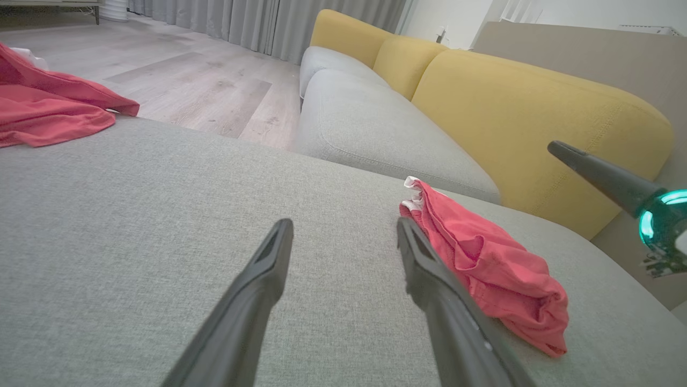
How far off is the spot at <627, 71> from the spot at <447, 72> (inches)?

My estimate is 26.4 in.

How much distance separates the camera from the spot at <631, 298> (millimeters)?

About 383 mm.

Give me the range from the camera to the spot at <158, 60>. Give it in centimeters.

Estimated at 172.2 cm.

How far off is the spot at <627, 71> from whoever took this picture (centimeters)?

Estimated at 78.3 cm.

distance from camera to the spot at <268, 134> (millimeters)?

Roughly 1340 mm.

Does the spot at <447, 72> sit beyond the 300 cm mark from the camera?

no

